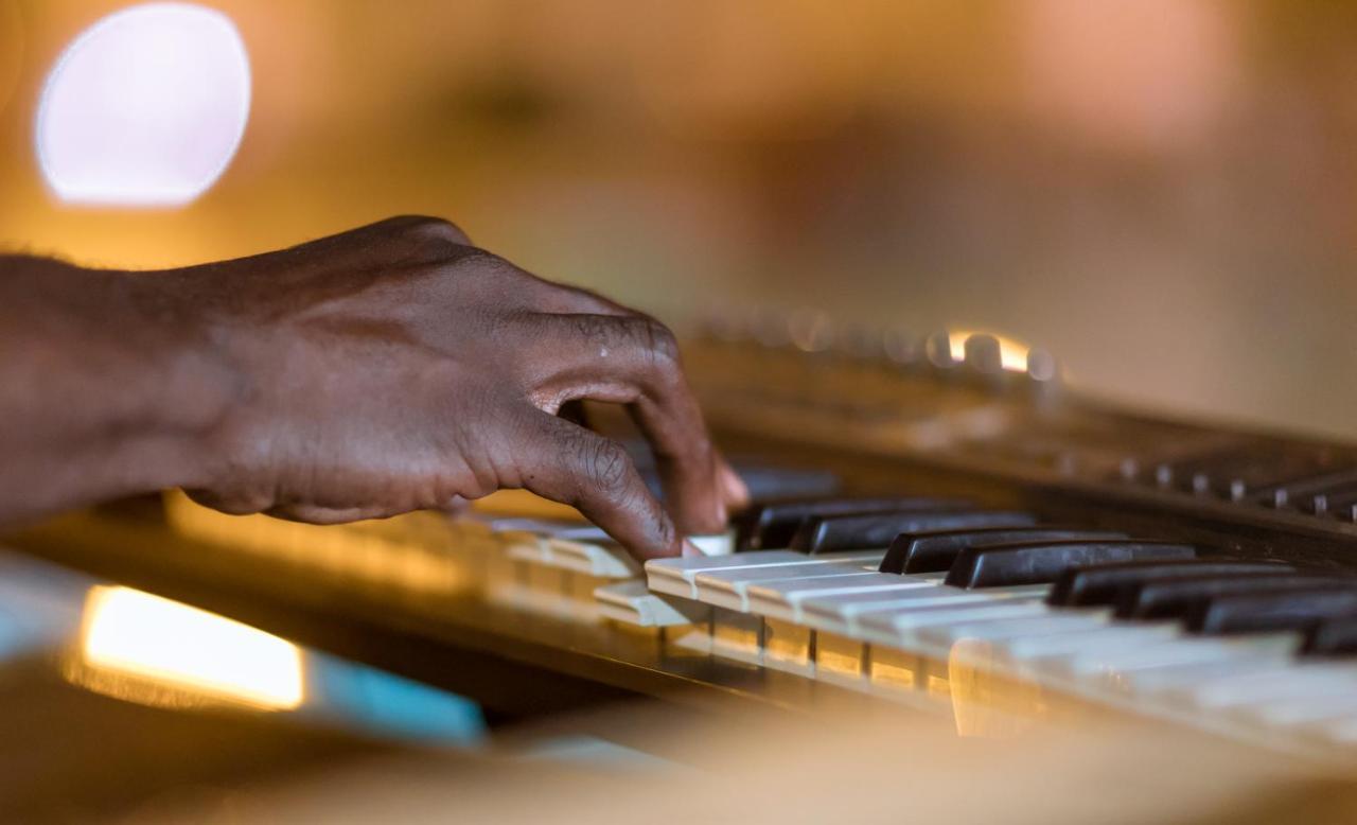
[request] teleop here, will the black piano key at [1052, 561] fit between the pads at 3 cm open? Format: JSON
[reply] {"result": true}
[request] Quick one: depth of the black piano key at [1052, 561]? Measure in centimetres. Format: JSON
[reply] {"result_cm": 64.2}
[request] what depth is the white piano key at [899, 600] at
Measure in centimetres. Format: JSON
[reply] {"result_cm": 60.9}
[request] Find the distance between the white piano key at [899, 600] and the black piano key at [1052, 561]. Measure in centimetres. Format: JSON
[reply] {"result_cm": 6.0}
